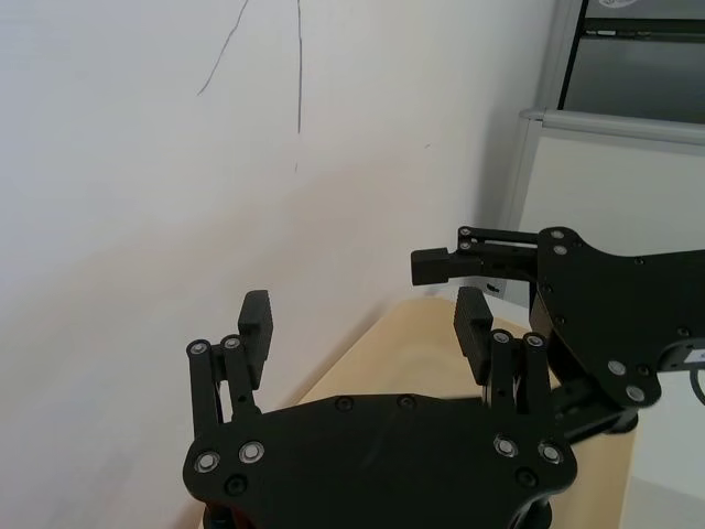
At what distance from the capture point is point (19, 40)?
0.514 feet

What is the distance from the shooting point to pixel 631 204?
1.841 ft

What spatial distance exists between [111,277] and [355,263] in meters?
0.237

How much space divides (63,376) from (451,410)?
19.3cm

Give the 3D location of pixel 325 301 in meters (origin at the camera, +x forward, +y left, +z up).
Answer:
(0.402, 0.024, -0.033)

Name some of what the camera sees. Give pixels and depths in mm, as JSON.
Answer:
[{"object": "plain white wall", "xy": [144, 198], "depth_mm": 221}, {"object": "darker grey framed panel", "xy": [639, 56], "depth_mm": 711}, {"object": "pale grey partition panel", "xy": [617, 177], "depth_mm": 558}]

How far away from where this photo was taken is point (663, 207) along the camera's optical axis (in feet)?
1.788

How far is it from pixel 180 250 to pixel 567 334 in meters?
0.205

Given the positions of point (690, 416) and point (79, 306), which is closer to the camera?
point (79, 306)

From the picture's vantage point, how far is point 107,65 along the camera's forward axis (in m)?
0.183

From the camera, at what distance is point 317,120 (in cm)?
30.1

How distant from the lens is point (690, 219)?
53.6 cm

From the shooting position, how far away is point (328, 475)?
0.352 feet

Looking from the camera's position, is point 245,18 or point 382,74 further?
point 382,74

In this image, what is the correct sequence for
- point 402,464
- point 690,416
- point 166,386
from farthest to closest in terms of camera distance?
point 690,416
point 166,386
point 402,464

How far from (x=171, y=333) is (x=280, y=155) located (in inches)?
5.19

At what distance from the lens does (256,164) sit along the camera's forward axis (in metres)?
0.271

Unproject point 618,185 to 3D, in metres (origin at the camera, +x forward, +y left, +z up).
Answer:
(0.561, -0.349, 0.105)
